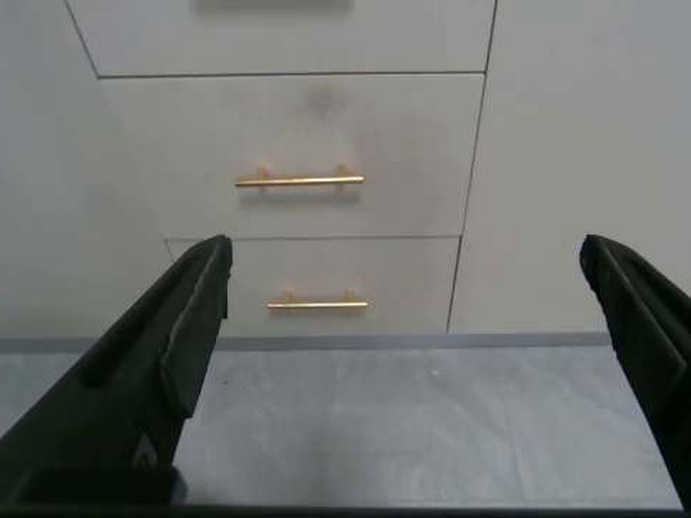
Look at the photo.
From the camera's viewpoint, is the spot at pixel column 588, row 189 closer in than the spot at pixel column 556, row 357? yes
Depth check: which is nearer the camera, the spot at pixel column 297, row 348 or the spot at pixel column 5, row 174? The spot at pixel column 5, row 174 is closer to the camera.
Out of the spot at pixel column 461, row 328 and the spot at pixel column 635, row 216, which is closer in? The spot at pixel column 635, row 216 is in front.
